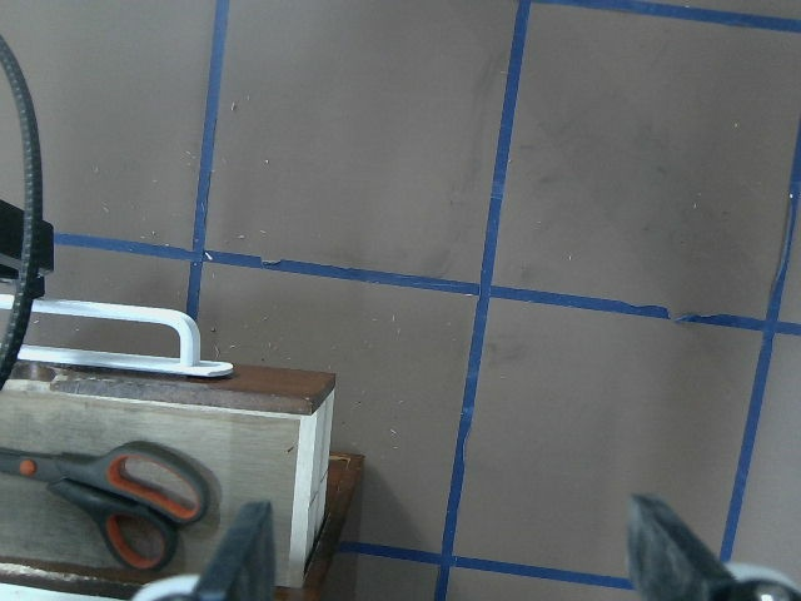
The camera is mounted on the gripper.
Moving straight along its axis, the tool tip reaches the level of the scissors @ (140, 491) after 14.9 cm.
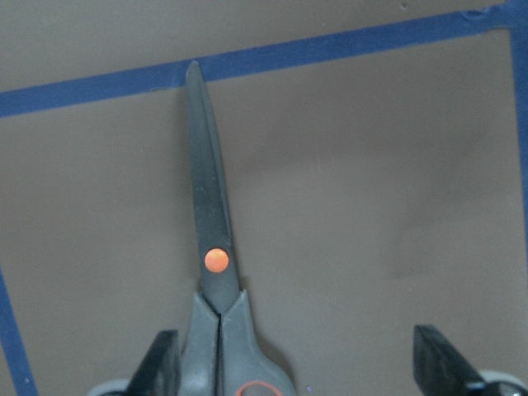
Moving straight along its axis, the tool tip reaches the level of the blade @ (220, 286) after 0.6 cm.
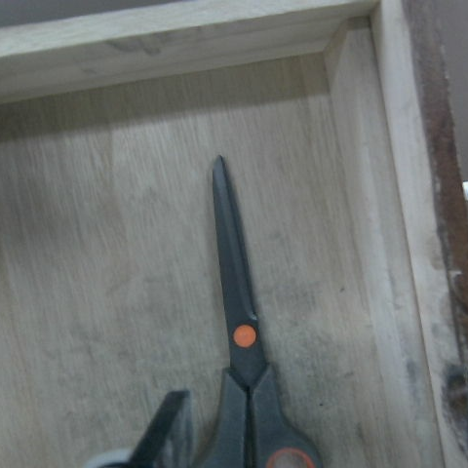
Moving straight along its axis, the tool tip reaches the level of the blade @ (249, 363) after 4.4 cm.
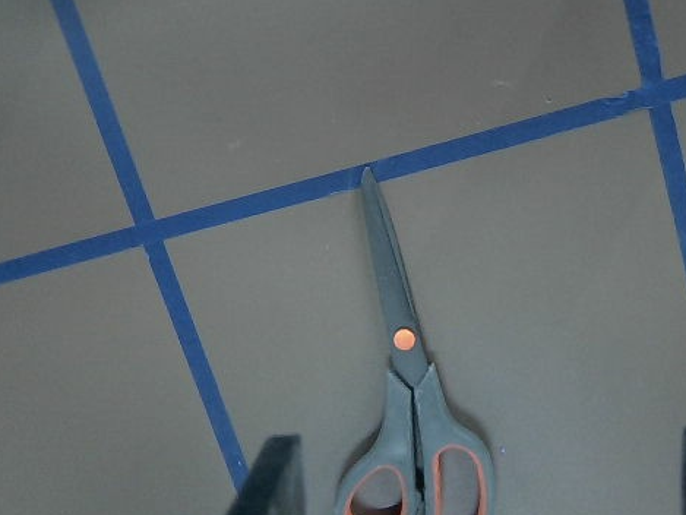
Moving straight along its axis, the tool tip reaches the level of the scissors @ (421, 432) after 15.2 cm.
